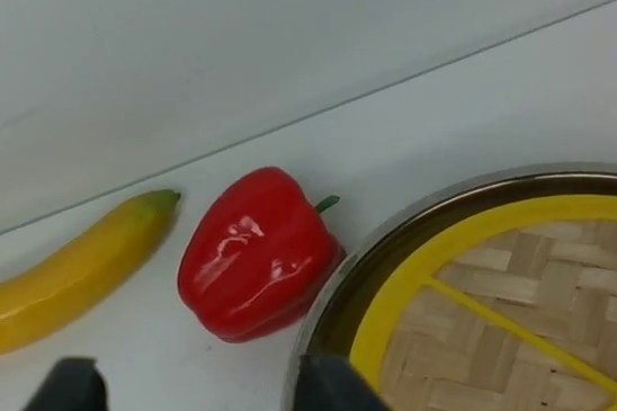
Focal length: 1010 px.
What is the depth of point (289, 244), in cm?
52.3
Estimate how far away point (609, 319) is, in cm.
43.1
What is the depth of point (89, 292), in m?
0.57
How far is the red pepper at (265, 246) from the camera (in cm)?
53.5
